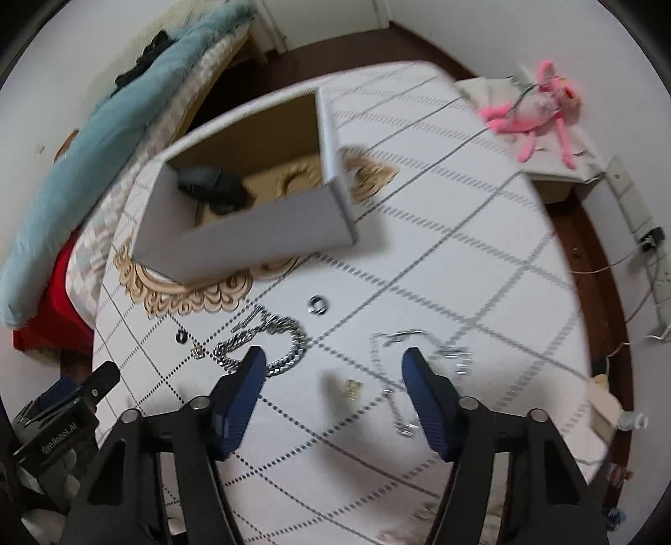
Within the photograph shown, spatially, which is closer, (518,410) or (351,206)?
(518,410)

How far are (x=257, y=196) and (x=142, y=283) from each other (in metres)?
0.182

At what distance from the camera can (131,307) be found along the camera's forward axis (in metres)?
0.249

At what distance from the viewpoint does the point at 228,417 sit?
0.230 feet

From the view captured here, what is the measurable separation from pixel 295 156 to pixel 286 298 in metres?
0.147

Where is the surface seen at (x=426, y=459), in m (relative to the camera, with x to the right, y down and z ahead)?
(0.060, 0.112, 0.131)

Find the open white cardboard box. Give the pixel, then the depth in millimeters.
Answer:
(252, 227), 157 millimeters

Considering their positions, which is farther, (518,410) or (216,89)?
(216,89)

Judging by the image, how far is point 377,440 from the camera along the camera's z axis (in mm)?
144

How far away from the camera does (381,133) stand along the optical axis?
227 millimetres

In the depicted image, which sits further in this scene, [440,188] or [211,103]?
[211,103]

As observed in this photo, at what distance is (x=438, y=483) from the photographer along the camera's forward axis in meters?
0.122

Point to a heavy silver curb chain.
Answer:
[269, 340]

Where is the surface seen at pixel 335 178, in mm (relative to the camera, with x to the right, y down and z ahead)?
(1, -56, 128)

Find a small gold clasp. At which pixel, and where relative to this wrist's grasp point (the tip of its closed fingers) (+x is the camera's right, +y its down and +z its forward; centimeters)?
(351, 388), offset (1.1, 3.1, 3.1)

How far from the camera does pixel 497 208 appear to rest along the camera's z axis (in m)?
0.171

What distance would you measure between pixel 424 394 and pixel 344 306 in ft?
0.337

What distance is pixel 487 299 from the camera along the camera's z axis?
15.4 centimetres

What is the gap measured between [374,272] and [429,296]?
42 millimetres

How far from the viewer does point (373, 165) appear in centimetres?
21.5
